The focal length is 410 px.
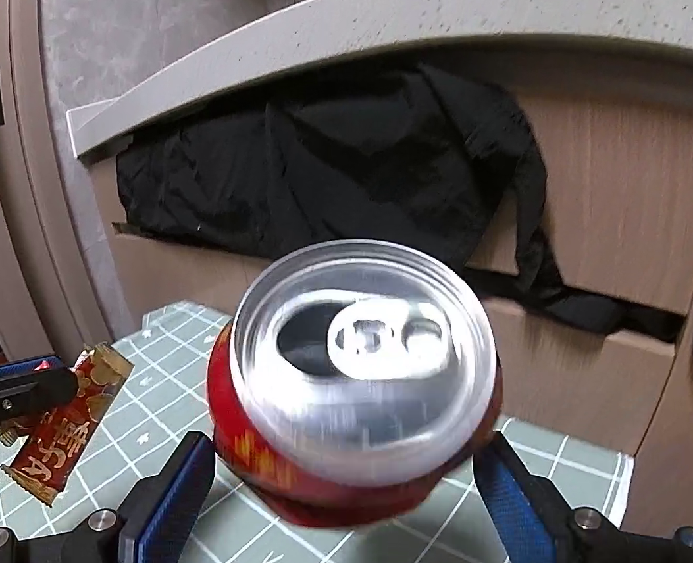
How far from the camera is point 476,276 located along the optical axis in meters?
0.287

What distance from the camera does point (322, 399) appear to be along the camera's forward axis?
0.286ft

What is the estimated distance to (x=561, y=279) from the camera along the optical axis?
240mm

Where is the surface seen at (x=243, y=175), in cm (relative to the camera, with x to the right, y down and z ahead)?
(-9.9, -10.4, 37.4)

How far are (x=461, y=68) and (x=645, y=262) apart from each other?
0.166 m

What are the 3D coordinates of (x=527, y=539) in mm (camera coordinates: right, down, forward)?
(41, 56, 70)

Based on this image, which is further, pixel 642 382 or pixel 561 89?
pixel 642 382

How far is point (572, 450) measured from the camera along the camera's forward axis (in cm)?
24.6

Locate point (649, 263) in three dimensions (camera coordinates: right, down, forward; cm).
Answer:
(18.3, -1.7, 19.6)

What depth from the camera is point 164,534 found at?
69 millimetres

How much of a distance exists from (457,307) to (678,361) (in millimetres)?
216

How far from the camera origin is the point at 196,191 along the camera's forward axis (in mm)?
444

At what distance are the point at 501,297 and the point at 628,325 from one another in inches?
3.82

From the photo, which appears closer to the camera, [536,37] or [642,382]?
[536,37]

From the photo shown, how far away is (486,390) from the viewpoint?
0.090 metres

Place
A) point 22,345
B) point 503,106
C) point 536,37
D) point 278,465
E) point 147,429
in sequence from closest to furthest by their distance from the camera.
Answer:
point 278,465 < point 536,37 < point 503,106 < point 147,429 < point 22,345

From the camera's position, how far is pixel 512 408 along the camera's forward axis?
0.295 metres

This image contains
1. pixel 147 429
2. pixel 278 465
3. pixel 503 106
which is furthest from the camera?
pixel 147 429

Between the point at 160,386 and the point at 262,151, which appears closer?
the point at 262,151

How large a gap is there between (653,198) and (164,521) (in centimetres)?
26.6

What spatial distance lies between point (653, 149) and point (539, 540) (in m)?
0.216

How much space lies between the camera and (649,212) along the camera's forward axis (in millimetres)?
187

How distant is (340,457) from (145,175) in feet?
1.846
